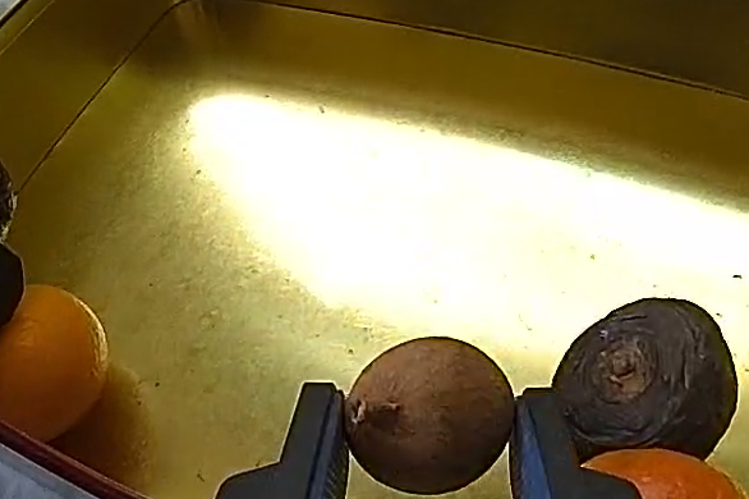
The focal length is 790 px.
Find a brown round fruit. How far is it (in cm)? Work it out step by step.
Position in the image: (431, 413)
Endpoints: (345, 416), (514, 416)
Size in pixels = 514 - 345 = 169 px
True size: about 2.4 cm
Distance from the camera = focal length * true size / size in pixels = 790 * 2.4 / 169 = 11.2 cm
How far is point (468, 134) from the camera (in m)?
0.226
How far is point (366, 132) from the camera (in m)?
0.229
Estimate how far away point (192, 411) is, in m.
0.175
